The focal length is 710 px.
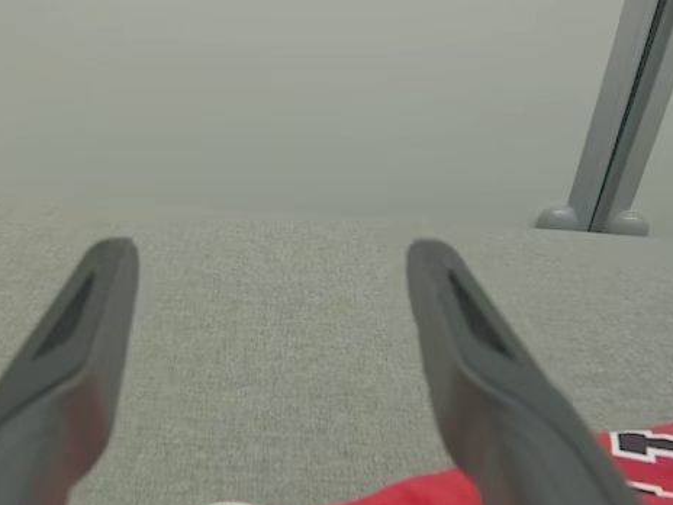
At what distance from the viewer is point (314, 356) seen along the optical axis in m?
0.292

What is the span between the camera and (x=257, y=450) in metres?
0.247

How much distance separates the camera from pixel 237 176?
700mm

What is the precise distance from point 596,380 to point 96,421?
25.2 centimetres

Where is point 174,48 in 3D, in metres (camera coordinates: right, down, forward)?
(-0.148, -0.186, 0.633)

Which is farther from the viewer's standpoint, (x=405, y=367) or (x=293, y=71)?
(x=293, y=71)

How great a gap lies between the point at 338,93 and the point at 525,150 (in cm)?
19.0

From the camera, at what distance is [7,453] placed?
0.069 m

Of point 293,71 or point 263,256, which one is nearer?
point 263,256

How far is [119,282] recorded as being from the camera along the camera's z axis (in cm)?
9.4

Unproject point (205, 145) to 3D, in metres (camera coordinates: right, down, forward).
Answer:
(-0.128, -0.103, 0.683)

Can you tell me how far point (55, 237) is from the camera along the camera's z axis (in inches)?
14.42

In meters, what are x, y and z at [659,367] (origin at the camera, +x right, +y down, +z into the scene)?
(0.134, 0.048, 0.306)

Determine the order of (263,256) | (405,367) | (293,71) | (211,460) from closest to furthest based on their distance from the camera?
(211,460) → (405,367) → (263,256) → (293,71)

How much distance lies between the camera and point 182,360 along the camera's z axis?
0.931 ft

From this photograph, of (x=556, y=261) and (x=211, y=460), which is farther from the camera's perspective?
(x=556, y=261)

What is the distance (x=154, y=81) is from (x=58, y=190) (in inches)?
6.25

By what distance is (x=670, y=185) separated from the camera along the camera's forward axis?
71.3cm

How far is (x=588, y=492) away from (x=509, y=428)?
0.033ft

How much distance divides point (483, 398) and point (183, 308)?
251 mm

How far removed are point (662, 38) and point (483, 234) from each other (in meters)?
0.362

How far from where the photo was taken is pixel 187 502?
0.225 meters

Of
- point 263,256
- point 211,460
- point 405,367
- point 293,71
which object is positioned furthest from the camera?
point 293,71
